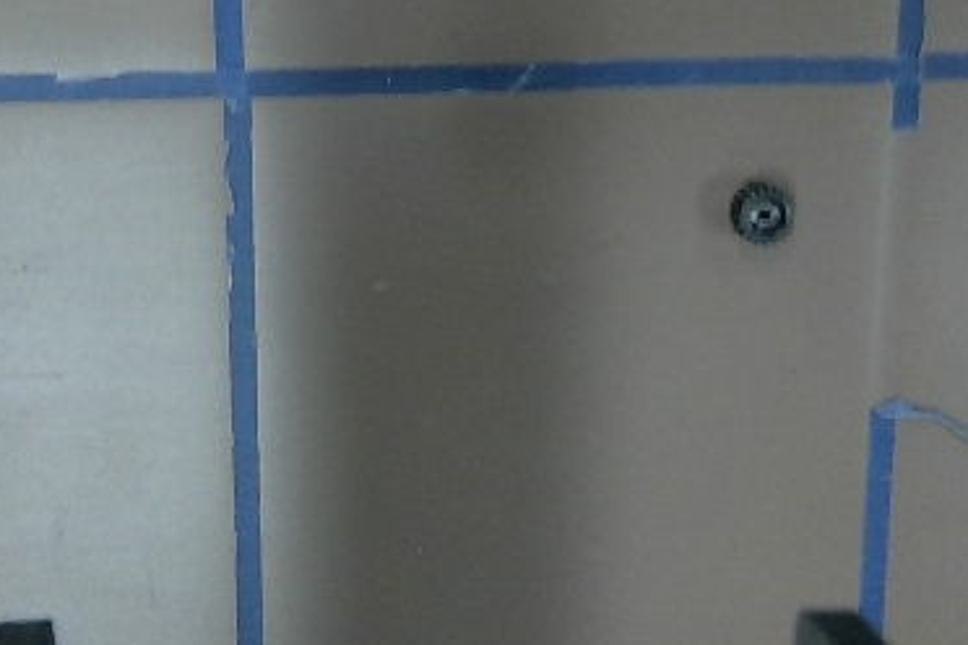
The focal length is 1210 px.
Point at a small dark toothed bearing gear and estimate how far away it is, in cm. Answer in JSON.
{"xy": [761, 209], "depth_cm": 43.9}
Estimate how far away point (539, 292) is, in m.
0.448
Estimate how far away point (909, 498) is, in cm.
46.4
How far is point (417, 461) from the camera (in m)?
0.458
